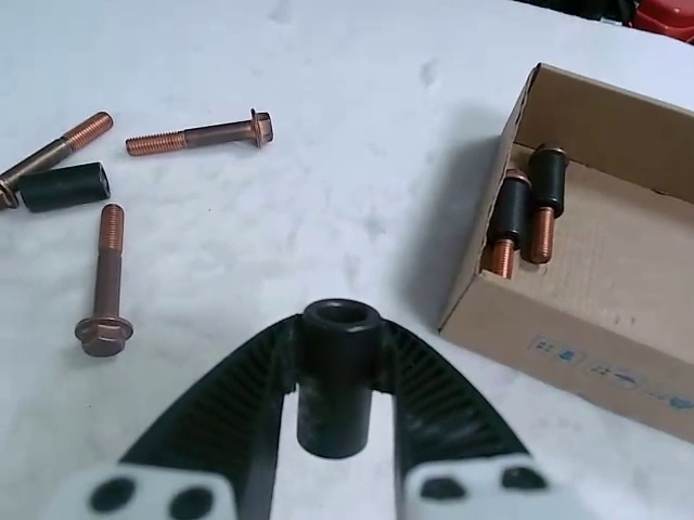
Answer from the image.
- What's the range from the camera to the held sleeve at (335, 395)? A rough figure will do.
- about 122 millimetres
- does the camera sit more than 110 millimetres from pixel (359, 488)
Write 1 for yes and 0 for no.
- 1
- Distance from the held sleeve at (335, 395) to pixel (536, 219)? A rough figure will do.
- about 151 millimetres
